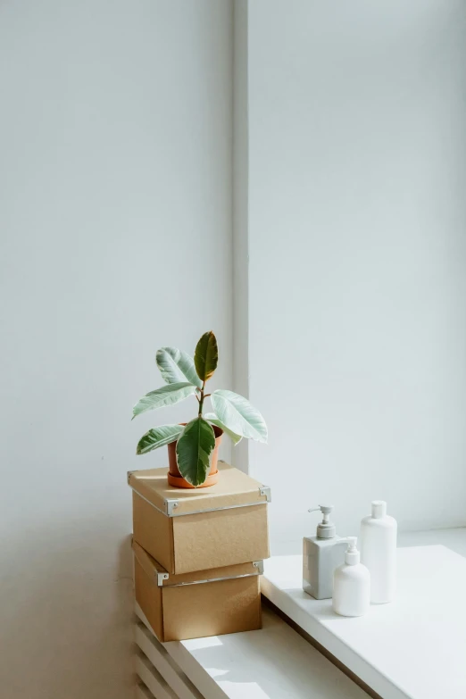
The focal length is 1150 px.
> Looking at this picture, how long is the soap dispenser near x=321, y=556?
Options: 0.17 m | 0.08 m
0.17 m
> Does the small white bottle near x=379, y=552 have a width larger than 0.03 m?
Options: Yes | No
Yes
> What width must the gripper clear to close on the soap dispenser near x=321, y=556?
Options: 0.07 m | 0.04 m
0.07 m
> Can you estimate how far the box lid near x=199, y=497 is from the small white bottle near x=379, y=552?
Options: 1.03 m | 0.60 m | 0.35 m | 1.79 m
0.35 m
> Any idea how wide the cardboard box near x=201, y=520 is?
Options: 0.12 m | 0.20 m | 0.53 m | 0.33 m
0.20 m
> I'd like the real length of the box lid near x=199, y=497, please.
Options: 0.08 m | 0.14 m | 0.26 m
0.26 m
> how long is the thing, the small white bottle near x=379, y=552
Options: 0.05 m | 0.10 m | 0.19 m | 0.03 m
0.19 m
